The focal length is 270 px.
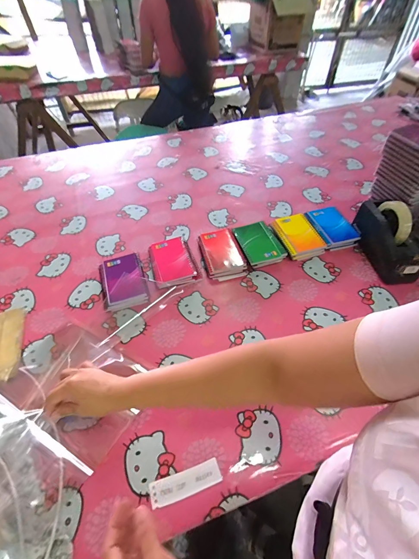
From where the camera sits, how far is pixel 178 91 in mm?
1616

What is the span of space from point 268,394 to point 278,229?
48.7 centimetres

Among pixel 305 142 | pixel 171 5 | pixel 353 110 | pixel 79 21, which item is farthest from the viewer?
pixel 79 21

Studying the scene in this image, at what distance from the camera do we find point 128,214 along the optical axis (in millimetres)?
810

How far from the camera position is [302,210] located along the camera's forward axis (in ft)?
2.717

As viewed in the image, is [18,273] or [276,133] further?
[276,133]

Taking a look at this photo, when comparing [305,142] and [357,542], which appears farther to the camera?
[305,142]

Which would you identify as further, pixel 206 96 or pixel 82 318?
pixel 206 96

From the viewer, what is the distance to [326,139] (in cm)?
108.2

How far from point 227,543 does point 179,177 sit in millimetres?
1112

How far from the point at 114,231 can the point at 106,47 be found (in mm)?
2064

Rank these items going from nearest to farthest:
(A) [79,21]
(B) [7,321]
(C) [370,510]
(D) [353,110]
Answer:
(C) [370,510] → (B) [7,321] → (D) [353,110] → (A) [79,21]

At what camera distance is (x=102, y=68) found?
2.108 metres

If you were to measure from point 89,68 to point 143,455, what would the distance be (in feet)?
8.461

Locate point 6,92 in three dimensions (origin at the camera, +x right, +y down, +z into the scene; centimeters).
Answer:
(-113.2, -104.3, 151.9)

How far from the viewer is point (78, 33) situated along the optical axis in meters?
1.937

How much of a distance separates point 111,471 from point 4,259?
57.6cm

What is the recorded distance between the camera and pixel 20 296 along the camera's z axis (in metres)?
0.626

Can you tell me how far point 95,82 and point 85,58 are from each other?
61.4 cm

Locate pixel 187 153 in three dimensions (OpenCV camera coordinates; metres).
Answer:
(-0.084, -0.477, 1.036)

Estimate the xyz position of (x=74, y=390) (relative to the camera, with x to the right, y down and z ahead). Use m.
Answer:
(-0.185, 0.152, 0.374)

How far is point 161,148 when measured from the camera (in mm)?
1052

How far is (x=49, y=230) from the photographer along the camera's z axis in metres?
0.769
